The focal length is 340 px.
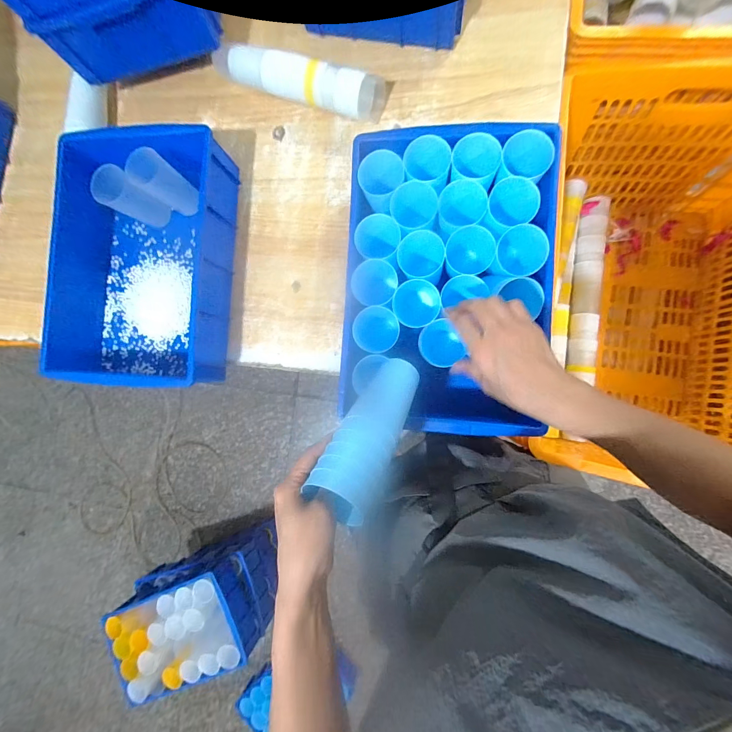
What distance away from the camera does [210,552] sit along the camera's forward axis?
116.4 cm

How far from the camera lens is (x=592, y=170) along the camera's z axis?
0.748m

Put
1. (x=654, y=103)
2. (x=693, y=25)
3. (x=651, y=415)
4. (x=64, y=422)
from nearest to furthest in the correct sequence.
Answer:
(x=651, y=415)
(x=693, y=25)
(x=654, y=103)
(x=64, y=422)

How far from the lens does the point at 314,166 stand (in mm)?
599

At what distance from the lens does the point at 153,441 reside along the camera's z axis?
1395mm

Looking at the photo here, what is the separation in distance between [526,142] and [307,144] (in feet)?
1.207

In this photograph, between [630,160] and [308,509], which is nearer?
[308,509]

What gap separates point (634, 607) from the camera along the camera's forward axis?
17.9cm

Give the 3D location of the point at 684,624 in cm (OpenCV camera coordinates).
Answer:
(15.5, 12.6, 16.6)

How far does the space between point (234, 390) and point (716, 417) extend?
1.412 m

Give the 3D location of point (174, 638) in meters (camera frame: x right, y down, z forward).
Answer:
(-0.538, 0.765, 0.954)

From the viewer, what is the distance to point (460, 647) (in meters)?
0.209

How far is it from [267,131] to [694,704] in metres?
0.816

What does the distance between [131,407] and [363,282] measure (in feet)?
4.496

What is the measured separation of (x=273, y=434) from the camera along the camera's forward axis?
52.32 inches

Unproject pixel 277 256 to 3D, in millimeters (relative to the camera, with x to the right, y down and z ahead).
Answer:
(-154, -191, 594)

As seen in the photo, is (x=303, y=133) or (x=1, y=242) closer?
(x=303, y=133)

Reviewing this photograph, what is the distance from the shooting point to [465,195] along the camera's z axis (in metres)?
0.456

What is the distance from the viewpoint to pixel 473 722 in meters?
0.173

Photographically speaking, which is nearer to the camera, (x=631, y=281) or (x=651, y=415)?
(x=651, y=415)

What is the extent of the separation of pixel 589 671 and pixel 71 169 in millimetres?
882

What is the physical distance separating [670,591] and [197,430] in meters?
1.485

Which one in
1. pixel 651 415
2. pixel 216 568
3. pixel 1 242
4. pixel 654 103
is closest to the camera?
pixel 651 415
